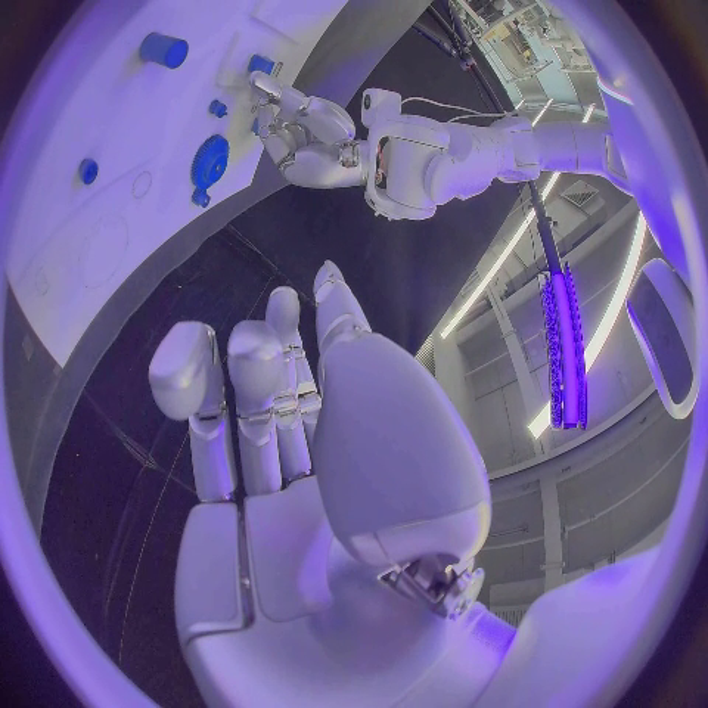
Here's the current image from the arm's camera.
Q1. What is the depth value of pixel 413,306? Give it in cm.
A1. 128.8

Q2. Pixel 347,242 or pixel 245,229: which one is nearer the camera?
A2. pixel 245,229

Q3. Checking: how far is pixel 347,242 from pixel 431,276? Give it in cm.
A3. 58.2

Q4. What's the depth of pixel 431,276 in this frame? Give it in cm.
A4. 118.9

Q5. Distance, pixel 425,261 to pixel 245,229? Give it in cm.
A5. 100.7

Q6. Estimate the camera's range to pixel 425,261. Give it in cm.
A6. 113.1

